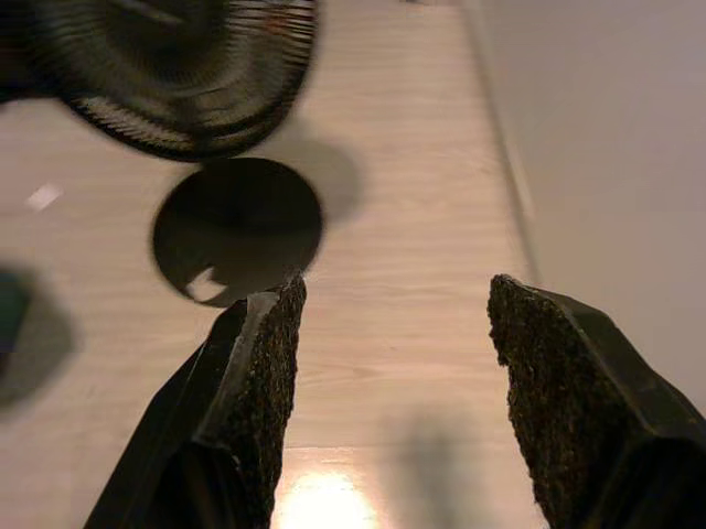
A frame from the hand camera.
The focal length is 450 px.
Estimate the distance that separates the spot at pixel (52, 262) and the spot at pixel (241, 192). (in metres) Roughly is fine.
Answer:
around 0.38 m
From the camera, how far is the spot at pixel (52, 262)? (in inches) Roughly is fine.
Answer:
around 33 in
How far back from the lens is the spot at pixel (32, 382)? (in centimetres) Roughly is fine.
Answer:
around 78 cm
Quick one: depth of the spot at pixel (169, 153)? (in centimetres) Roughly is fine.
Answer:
around 55 cm
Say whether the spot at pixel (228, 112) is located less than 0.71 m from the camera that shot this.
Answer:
yes
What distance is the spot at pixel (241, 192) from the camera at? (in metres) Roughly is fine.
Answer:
around 0.86 m
